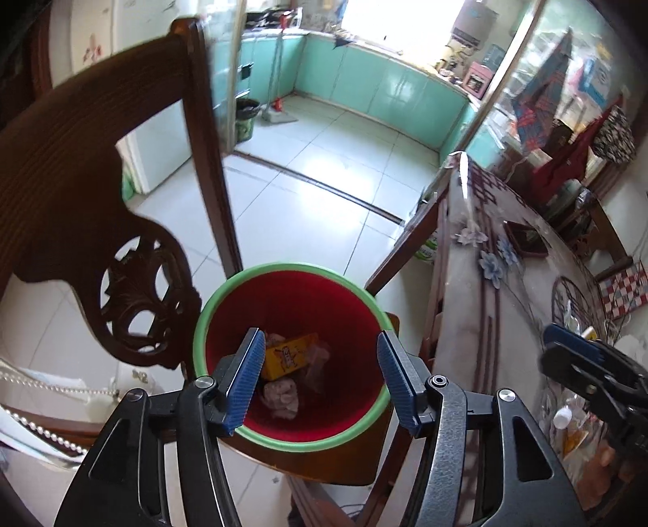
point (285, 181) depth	4.6 feet.
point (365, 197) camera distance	4.9 feet.
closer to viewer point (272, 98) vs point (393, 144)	Point (272, 98).
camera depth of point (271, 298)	1.2 feet.
